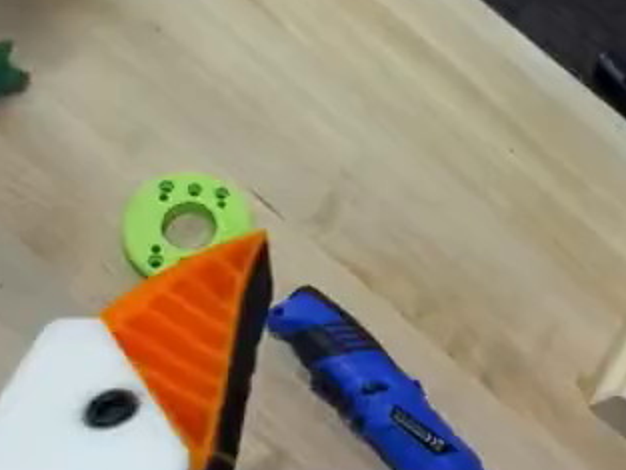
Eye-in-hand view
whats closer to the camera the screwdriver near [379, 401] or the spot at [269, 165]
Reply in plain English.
The screwdriver near [379, 401] and the spot at [269, 165] differ in depth, and the closer of them is the screwdriver near [379, 401].
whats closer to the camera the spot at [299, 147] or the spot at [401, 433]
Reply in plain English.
The spot at [299, 147] and the spot at [401, 433] differ in depth, and the closer of them is the spot at [401, 433].
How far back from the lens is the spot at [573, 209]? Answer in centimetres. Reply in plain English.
Along the camera's viewing axis, the spot at [573, 209] is 63.3 cm out.
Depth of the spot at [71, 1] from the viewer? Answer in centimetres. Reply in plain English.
In camera coordinates, the spot at [71, 1] has a depth of 62.6 cm.
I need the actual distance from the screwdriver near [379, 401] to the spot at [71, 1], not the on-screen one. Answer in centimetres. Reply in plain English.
The 3D distance between the screwdriver near [379, 401] and the spot at [71, 1] comes to 40.3 cm.
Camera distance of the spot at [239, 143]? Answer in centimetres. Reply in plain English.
From the lens, the spot at [239, 143] is about 60.3 cm away.
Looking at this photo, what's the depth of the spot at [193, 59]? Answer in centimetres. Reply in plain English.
Along the camera's viewing axis, the spot at [193, 59] is 62.5 cm out.
